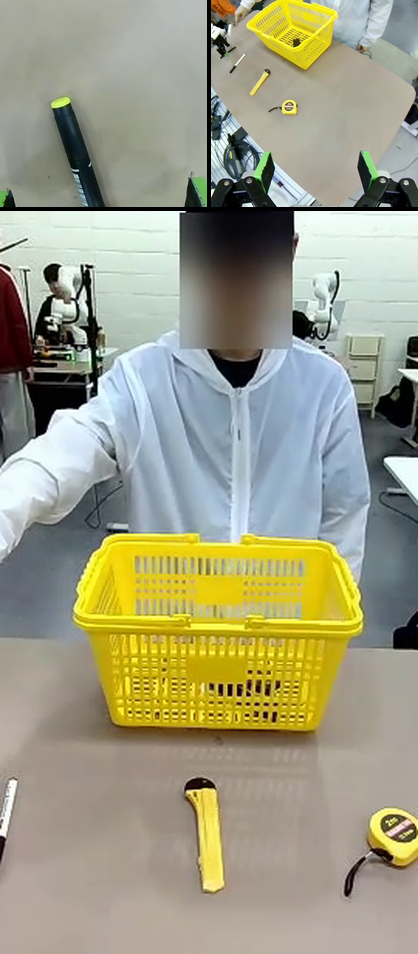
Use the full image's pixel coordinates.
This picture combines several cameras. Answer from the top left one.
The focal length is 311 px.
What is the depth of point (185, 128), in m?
0.149
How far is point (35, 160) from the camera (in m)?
0.159
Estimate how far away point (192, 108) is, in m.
0.147
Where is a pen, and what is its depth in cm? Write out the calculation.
Location: (78, 162)
Edge pixels: (79, 198), (100, 191)
Span in the image = √((100 − 79)² + (198 − 191)²) = 22 px
Physical span ≈ 1.1 cm
Distance from the camera = focal length × physical span ÷ span in the image = 311 × 1.1 ÷ 22 = 15.6 cm
